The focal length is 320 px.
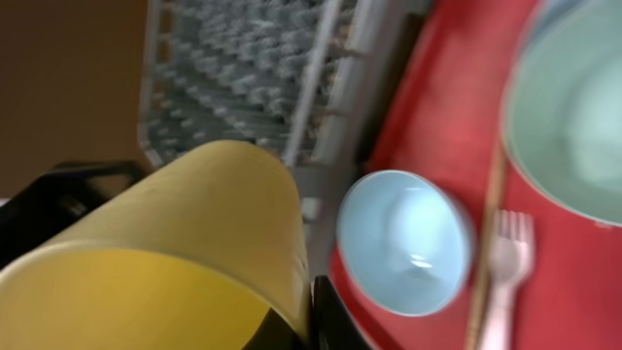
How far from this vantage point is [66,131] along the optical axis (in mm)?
652

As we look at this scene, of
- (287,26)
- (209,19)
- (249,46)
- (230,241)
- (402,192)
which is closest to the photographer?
(230,241)

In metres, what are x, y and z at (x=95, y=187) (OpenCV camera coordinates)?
(-0.154, 0.009, 0.227)

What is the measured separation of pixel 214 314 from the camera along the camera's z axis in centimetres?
11.8

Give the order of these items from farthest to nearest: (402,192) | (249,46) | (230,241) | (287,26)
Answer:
(249,46), (287,26), (402,192), (230,241)

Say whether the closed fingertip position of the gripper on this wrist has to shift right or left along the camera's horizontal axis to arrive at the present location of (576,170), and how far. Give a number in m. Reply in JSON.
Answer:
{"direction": "right", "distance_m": 0.174}

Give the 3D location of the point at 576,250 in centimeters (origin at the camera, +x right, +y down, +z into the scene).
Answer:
(18.0, 5.1, 20.8)

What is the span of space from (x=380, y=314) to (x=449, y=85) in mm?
238

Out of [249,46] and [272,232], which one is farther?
[249,46]

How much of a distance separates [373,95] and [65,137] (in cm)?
67.8

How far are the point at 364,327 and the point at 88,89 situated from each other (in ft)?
2.241

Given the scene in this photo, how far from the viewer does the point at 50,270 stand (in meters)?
0.080

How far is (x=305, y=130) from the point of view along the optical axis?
10.71 inches

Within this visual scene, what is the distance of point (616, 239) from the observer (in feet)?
0.637

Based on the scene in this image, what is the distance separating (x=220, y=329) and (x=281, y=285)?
0.202 feet

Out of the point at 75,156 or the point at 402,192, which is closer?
the point at 402,192

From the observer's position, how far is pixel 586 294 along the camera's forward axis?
0.205 m

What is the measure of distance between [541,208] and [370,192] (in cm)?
13.0

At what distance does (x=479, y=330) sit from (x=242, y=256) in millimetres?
261

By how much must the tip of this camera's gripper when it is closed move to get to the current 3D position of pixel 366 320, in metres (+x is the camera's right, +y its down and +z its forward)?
(0.064, 0.124, 0.246)

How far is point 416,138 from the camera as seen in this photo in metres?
0.294

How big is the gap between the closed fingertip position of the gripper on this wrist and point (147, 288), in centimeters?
5.8

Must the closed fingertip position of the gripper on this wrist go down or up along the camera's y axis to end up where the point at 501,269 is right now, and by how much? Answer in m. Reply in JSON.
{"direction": "down", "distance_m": 0.037}

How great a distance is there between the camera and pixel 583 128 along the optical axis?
202 millimetres

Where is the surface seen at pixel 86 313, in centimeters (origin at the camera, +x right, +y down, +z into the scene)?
(-6.4, 4.0, 9.0)

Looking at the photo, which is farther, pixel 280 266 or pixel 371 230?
pixel 371 230

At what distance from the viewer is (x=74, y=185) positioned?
0.746 feet
